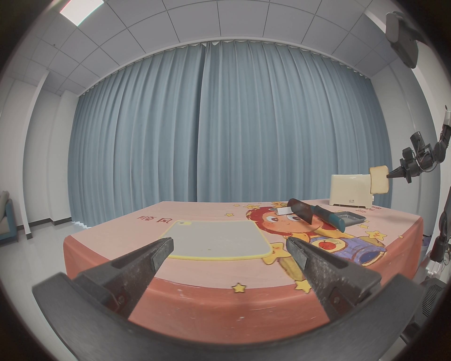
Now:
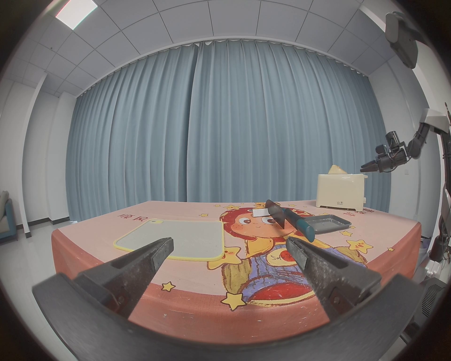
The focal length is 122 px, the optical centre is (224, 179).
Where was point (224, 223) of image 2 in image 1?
[254, 221]
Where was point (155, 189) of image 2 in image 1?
[163, 189]
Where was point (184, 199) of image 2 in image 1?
[196, 200]
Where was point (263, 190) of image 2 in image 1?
[273, 189]
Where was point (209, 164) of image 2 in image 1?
[219, 164]
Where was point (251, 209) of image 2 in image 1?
[272, 208]
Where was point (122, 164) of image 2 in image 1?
[128, 164]
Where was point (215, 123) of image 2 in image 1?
[225, 123]
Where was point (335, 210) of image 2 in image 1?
[347, 208]
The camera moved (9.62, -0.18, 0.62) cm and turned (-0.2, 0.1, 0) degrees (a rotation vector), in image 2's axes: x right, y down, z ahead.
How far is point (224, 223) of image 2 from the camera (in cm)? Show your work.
Match in image 1: (254, 221)
Lens distortion: small
Without the rotation = (254, 221) rotated by (0.2, -0.1, 0) degrees = (254, 221)
Disparity in x = 254 - 224 = 30 px
Pixels from centre = 254 - 224 = 30 px
Depth = (focal length * move right - pixels from centre * move ahead) / disparity = (122 * 9.62 - 30 * 0.62) / 30 = (1173.64 - 18.6) / 30 = 1155.04 / 30 = 38.5 cm
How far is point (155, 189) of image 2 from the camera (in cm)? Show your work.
Match in image 1: (163, 189)
Lens distortion: too large to triangulate
Depth: about 119.7 cm
